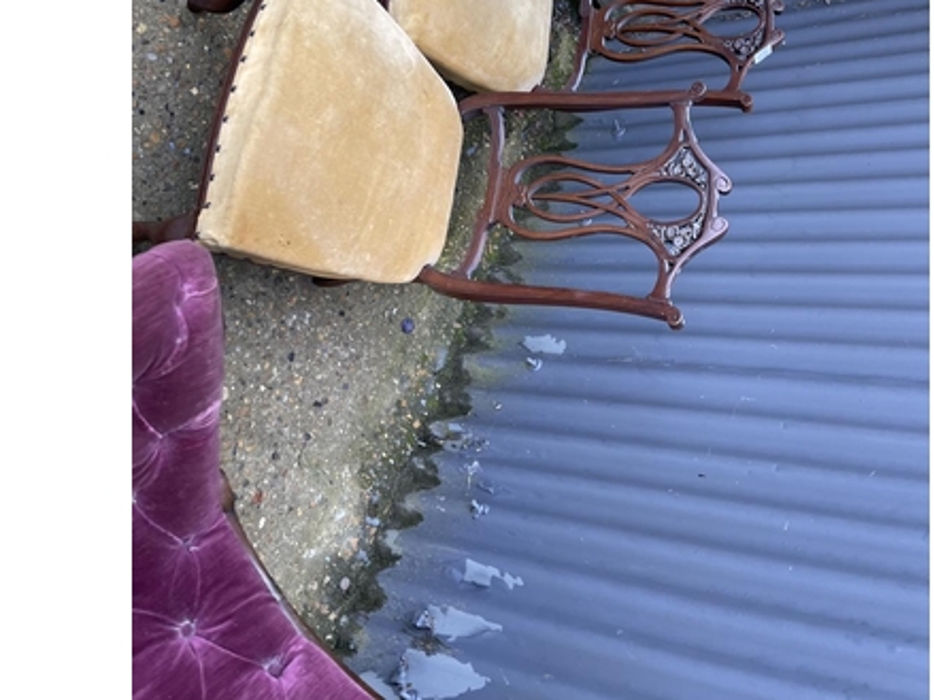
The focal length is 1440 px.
measured depth of the mahogany chair frame at (537, 184) (metres):
2.13
range to the chair seat cushion at (332, 137) (metres):
1.88
sensor-to-spot at (654, 130) distance (metres):
2.72
distance from the chair seat cushion at (332, 137) to the spot at (505, 177) (metres):
0.37
